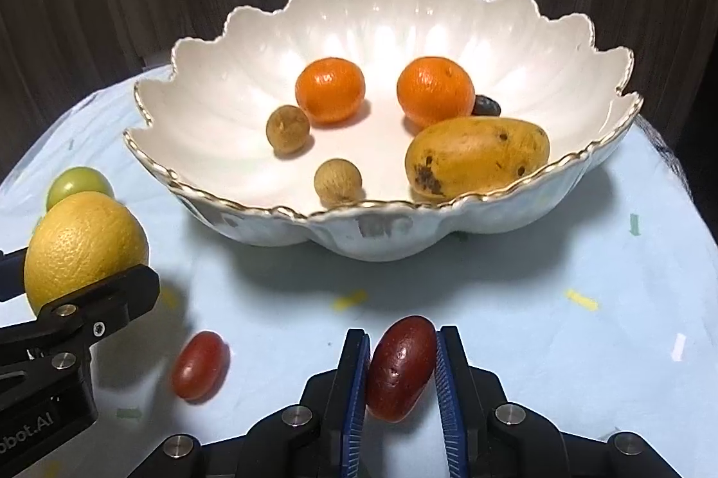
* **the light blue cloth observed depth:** 13.8cm
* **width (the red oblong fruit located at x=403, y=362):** 1.8cm
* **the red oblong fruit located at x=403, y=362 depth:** 10.7cm
